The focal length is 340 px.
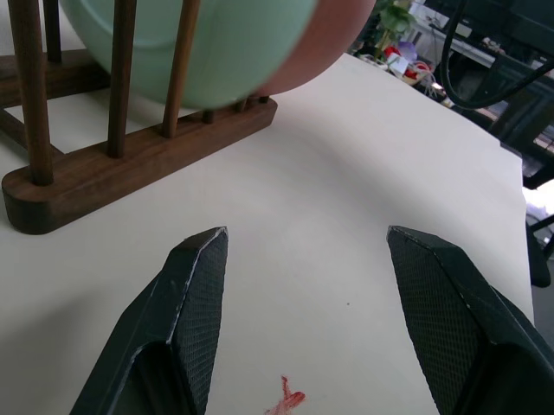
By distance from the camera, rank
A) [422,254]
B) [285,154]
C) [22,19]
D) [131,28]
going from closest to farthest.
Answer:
[422,254]
[22,19]
[131,28]
[285,154]

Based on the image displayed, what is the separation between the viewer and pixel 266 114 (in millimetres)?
286

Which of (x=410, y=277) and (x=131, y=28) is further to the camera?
(x=131, y=28)

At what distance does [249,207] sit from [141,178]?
6.4 cm

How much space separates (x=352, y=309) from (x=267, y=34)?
145 mm

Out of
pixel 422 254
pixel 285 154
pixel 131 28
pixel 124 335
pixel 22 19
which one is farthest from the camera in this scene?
pixel 285 154

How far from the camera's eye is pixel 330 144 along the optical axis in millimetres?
315

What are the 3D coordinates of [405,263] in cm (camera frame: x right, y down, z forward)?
(3.5, 1.5, 9.3)

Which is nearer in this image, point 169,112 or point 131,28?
point 131,28

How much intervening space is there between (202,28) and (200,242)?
131 millimetres

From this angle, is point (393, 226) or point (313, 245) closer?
point (393, 226)

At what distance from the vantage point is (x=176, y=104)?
190 mm

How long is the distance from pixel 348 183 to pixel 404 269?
0.606ft

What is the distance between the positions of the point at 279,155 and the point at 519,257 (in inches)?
8.65

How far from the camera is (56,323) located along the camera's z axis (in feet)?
0.399

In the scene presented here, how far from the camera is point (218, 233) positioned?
96mm

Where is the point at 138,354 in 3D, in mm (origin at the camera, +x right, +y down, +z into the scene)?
(-23, 25, 57)

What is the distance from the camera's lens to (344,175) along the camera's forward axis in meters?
0.280

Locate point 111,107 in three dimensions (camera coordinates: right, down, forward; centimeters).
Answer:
(-7.8, -4.7, 15.8)

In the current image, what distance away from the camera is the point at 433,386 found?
7.6 cm

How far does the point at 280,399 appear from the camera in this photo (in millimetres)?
131

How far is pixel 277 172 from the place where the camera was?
9.83 inches
